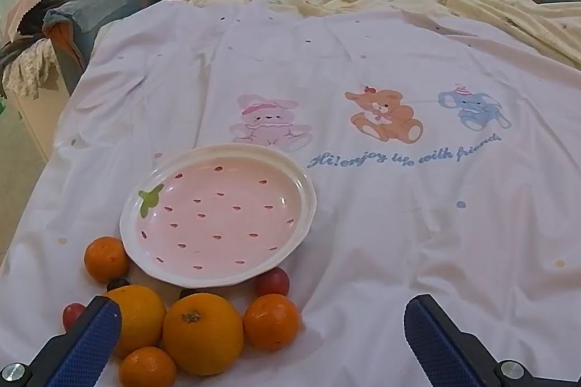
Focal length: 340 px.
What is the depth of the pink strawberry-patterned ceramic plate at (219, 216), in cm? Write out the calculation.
True size ≈ 19.7 cm
Edges: (125, 246), (311, 184)
Apparent size = √((311 - 125)² + (246 - 184)²) = 196 px
Depth = focal length × true size / apparent size = 340 × 19.7 / 196 = 34.2 cm
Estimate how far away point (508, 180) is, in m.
0.327
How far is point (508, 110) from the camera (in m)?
0.434
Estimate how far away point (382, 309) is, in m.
0.259
